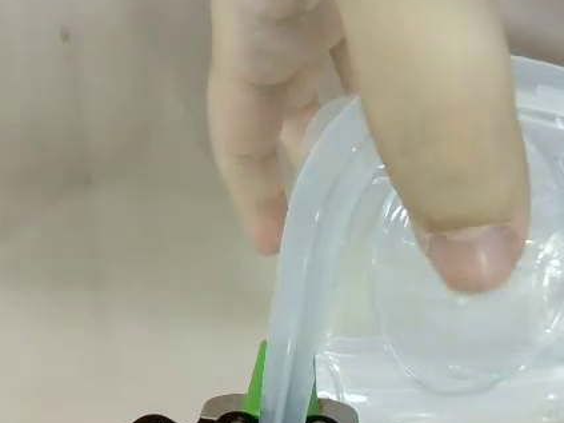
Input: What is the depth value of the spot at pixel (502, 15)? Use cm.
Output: 26.5 centimeters
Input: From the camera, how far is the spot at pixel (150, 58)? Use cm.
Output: 25.8 centimeters
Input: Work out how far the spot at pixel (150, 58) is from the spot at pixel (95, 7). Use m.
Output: 0.044 meters
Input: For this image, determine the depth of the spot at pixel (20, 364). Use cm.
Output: 33.9 centimeters
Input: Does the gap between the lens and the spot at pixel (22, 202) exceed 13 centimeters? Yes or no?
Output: Yes
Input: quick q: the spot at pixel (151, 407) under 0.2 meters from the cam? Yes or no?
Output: No
